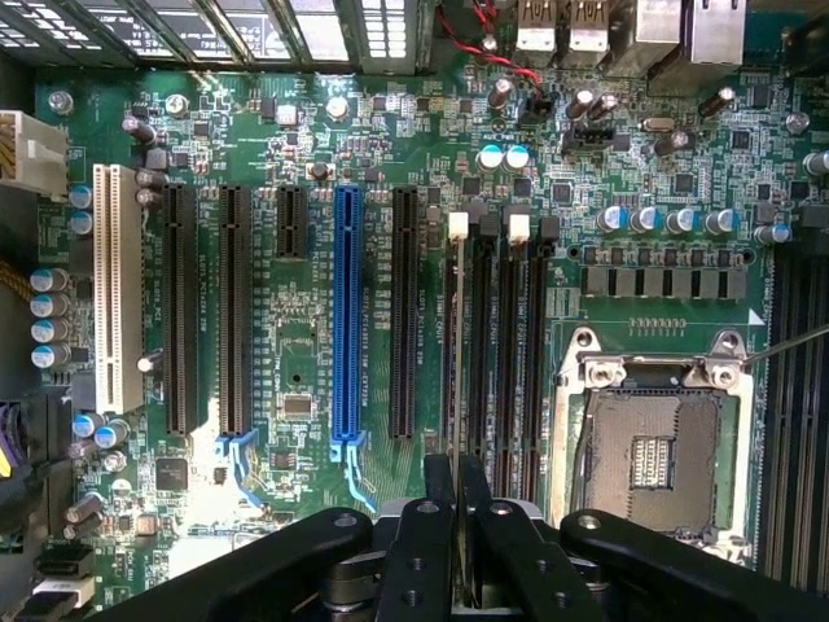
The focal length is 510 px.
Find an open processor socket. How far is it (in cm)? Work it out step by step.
Location: (648, 454)
Edge pixels: (550, 442), (751, 446)
Apparent size = √((751 − 550)² + (446 − 442)²) = 201 px
Physical size ≈ 7.8 cm
Depth = focal length × physical size / apparent size = 510 × 7.8 / 201 = 19.8 cm
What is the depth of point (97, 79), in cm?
18.3
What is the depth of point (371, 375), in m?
0.191
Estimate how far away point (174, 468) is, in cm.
19.1
